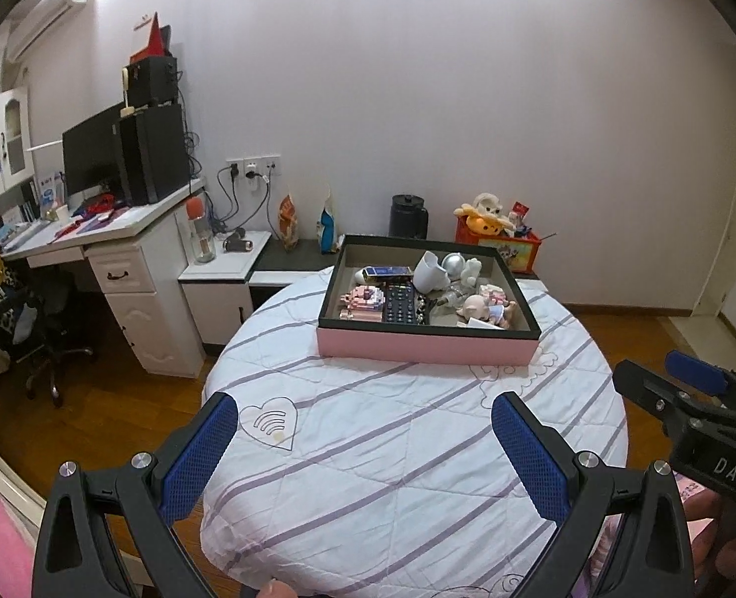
camera-to-spot at pixel (586,341) distance (centimetres): 40.3
the spot at pixel (146,198) depth (centimetres): 87.1
the spot at pixel (114,337) distance from lens (centimetres): 131.5
the spot at pixel (573,394) observed depth (centimetres): 32.2
viewer distance to the spot at pixel (343,212) (centimetres): 129.6
